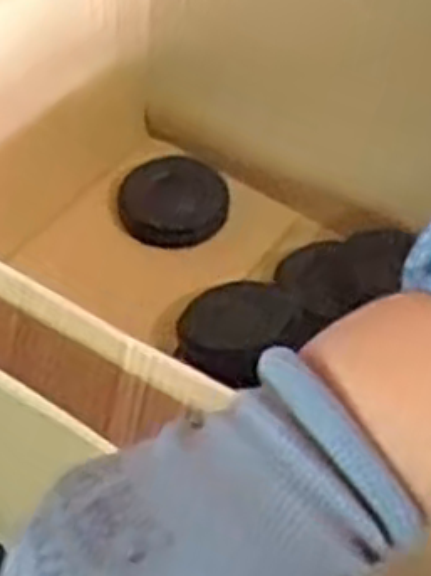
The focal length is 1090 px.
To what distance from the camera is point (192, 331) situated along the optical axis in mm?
1077

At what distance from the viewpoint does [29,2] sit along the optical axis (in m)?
1.114

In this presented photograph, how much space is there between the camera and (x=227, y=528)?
10.51 inches

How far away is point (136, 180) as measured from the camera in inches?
46.90

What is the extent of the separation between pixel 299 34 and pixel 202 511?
986mm

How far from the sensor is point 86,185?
1344 mm

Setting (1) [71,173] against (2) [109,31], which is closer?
(2) [109,31]

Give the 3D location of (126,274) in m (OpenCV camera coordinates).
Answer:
(-0.114, -0.018, 1.399)

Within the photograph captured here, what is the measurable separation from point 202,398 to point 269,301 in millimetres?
410

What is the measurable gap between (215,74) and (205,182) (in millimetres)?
139

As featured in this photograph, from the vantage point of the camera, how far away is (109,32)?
1.159m

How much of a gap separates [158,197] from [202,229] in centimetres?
6.1

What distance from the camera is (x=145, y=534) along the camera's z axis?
0.267 meters

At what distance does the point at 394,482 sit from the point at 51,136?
106.1 centimetres

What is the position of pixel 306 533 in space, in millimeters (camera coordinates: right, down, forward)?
(22, 59, 271)

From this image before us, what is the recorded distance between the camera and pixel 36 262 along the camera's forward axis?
1.419m

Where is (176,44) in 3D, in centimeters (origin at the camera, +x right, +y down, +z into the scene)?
(-4.2, -26.8, 118.9)

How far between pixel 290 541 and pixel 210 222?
0.945 m

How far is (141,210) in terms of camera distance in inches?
46.84
